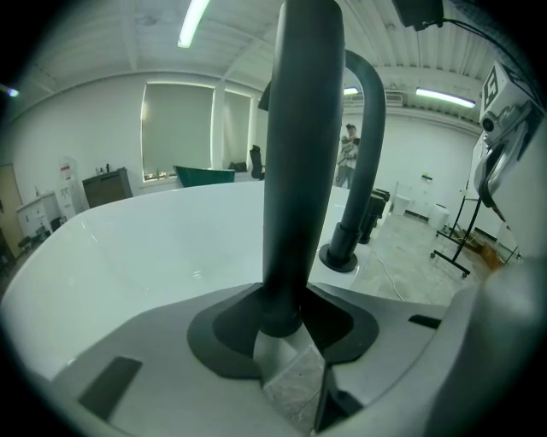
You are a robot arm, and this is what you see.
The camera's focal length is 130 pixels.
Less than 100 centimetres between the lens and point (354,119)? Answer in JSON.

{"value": false}

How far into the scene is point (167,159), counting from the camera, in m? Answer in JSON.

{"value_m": 2.157}

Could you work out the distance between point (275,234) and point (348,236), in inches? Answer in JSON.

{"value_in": 4.9}

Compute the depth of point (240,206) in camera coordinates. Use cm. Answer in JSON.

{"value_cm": 75.1}

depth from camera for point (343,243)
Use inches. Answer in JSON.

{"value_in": 6.3}

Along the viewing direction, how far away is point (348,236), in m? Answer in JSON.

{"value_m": 0.155}

